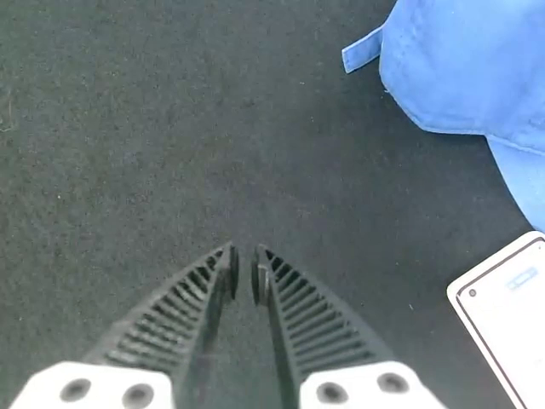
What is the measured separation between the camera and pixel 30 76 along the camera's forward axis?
244 mm

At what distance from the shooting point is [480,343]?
235mm

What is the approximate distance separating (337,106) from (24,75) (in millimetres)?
199

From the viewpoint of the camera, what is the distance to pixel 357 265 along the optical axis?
239 millimetres

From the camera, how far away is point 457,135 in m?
0.246

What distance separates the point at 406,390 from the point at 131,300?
19.5cm

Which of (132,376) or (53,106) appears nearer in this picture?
(132,376)

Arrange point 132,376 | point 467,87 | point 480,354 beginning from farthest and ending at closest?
point 480,354, point 467,87, point 132,376

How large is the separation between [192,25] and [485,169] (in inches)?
8.15

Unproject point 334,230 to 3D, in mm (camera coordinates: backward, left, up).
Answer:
(-240, -41, -19)

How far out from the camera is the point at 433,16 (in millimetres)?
192

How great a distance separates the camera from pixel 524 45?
6.88 inches

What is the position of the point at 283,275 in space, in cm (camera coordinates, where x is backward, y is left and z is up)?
(-11.8, -0.5, -2.3)

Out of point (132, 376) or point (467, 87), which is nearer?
point (132, 376)

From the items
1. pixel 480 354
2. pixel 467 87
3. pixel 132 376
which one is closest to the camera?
pixel 132 376

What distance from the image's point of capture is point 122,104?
244 millimetres

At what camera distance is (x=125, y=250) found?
0.237 m

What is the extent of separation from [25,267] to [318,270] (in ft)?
0.586

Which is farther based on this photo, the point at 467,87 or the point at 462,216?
the point at 462,216

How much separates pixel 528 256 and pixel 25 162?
1.037 feet

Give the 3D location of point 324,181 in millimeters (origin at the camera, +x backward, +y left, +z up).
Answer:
(-242, -35, 12)

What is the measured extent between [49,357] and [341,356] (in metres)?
0.218

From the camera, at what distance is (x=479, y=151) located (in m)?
0.245
